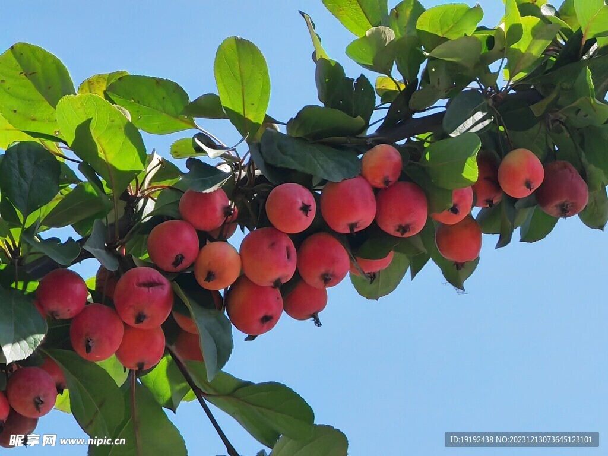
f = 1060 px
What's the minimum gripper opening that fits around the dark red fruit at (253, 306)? 0.025 m
